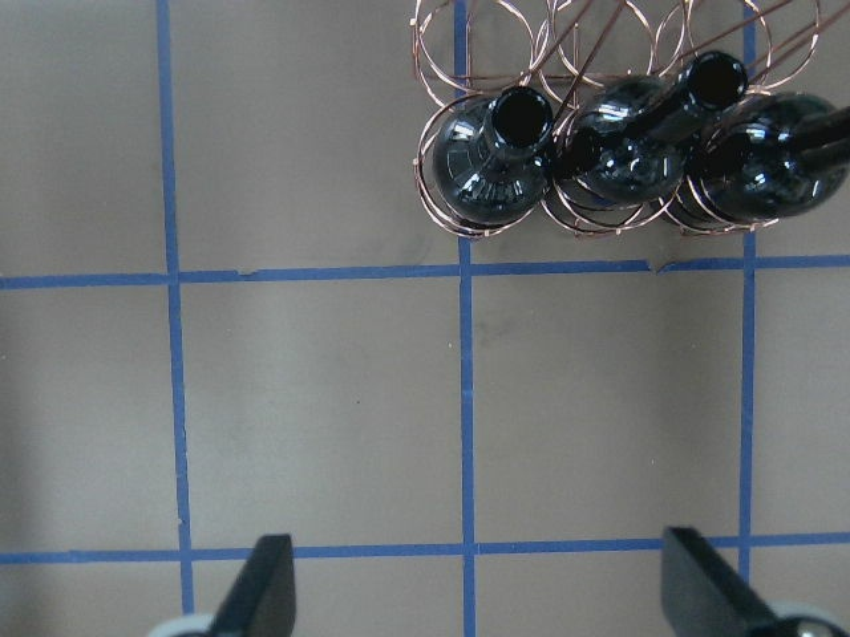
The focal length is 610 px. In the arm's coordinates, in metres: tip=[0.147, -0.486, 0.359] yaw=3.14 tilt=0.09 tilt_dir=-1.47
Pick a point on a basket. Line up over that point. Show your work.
Basket: at (450, 40)
Spot straight below the gripper: (448, 387)
Gap right in the image ≈ 0.008 m
Gap up in the image ≈ 0.286 m
Image right, in the arm's axes = (cos(yaw), sin(yaw)) = (cos(3.14), sin(3.14)) = (-1.000, 0.002)
Image up, in the arm's axes = (-sin(yaw), cos(yaw)) = (-0.002, -1.000)
Move = gap right × image right + gap up × image up = 0.008 × (-1.000, 0.002) + 0.286 × (-0.002, -1.000) = (-0.009, -0.286) m
Target = tip + move = (0.147, -0.486) + (-0.009, -0.286) = (0.138, -0.772) m
Length of the move = √((-0.009)² + (-0.286)²) = 0.286 m
Lined up before the move (within 0.02 m)? 0.286 ≥ 0.02, so no
